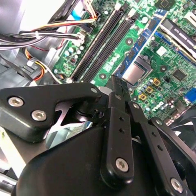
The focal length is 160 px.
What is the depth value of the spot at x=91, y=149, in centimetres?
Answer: It's roughly 7.5 centimetres from the lens.
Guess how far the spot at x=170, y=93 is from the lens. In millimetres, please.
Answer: 294 millimetres.
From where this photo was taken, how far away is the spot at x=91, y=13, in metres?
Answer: The camera is 0.212 metres from the spot at x=91, y=13.
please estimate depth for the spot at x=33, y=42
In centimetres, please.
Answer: 22.7 centimetres.
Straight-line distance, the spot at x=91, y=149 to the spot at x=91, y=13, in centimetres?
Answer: ~19.2 centimetres
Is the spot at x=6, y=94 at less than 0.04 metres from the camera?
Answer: no
